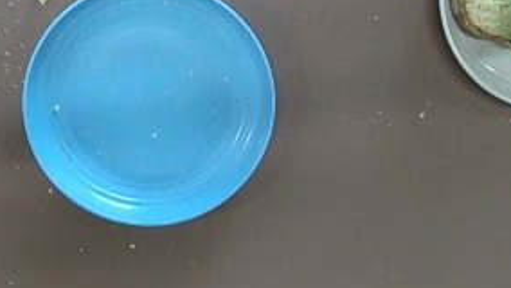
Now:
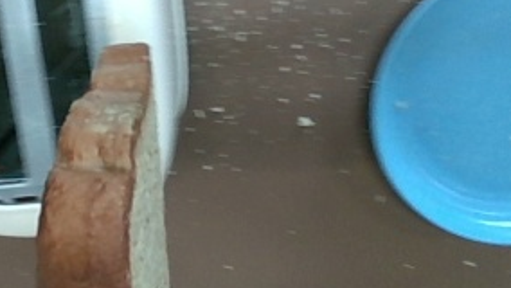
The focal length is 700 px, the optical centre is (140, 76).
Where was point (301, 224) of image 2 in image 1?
out of view
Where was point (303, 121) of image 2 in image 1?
out of view
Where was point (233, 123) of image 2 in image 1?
out of view
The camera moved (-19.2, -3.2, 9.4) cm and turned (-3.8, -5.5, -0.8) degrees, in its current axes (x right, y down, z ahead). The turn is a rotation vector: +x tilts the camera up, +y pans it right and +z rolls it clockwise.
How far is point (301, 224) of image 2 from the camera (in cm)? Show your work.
In image 1: out of view, so can't triangulate
Depth ≈ 51.1 cm
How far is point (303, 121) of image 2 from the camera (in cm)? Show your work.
In image 1: out of view, so can't triangulate
Depth ≈ 49.3 cm
